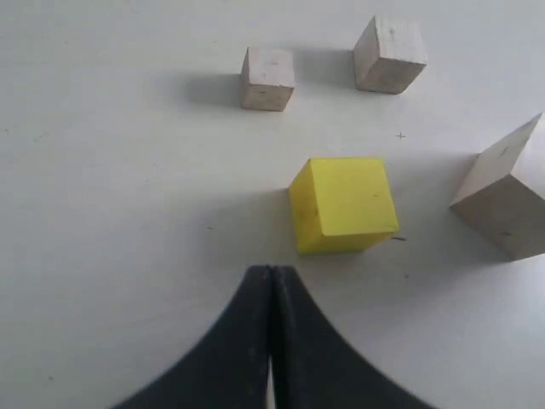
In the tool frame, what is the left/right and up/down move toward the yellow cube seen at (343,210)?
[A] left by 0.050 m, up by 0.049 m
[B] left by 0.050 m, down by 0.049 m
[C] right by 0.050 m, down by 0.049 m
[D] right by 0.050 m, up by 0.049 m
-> C
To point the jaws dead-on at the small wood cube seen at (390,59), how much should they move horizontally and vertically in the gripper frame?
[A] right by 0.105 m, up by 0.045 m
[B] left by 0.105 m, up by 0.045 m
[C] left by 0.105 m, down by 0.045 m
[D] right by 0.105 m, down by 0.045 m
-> A
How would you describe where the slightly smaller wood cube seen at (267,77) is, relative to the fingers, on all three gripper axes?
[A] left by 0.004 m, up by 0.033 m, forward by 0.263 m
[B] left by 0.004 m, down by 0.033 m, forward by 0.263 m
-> A
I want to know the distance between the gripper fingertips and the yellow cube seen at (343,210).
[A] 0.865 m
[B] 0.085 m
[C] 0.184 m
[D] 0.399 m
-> C
